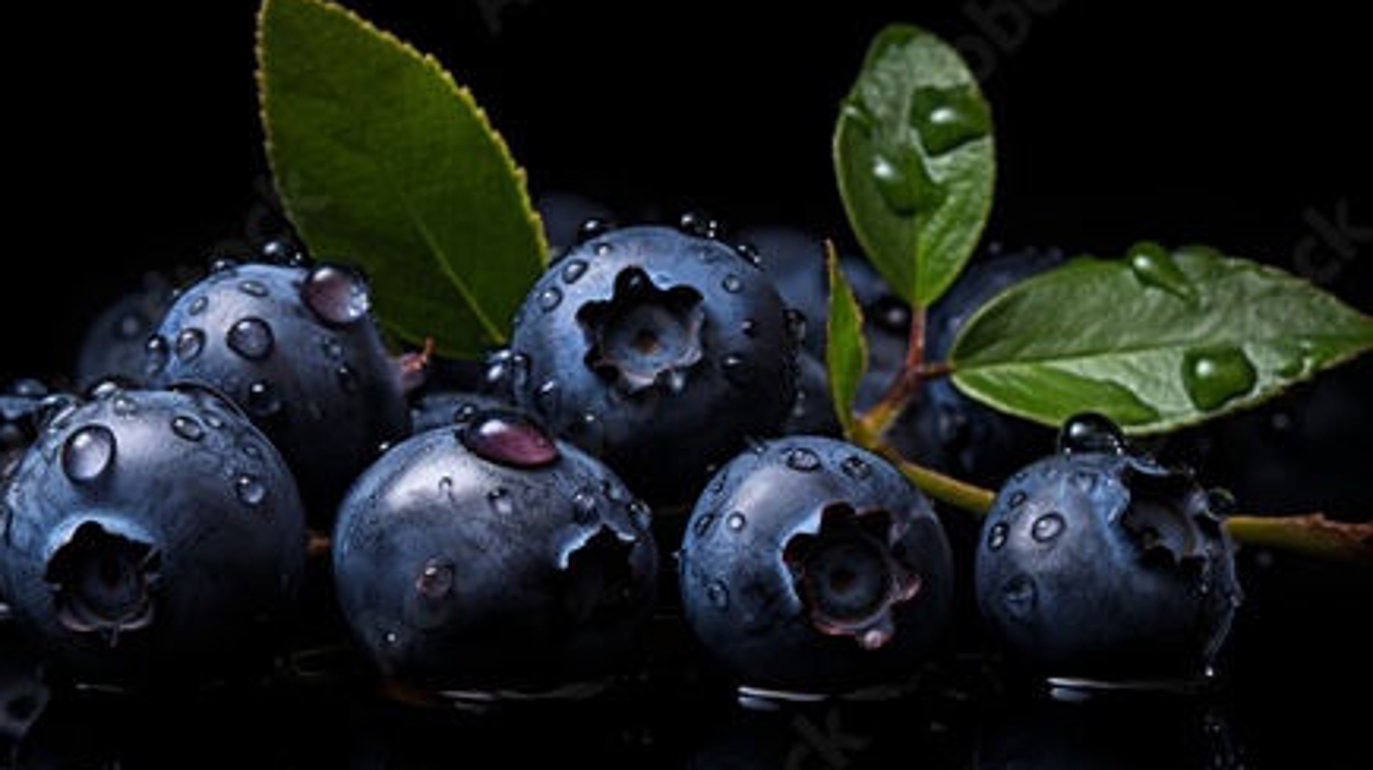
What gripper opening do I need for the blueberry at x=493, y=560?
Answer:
0.016 meters
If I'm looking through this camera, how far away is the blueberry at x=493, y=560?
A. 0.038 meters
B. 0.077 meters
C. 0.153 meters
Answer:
C
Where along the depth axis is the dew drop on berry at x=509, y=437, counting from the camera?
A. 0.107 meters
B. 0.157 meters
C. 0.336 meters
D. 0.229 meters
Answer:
B
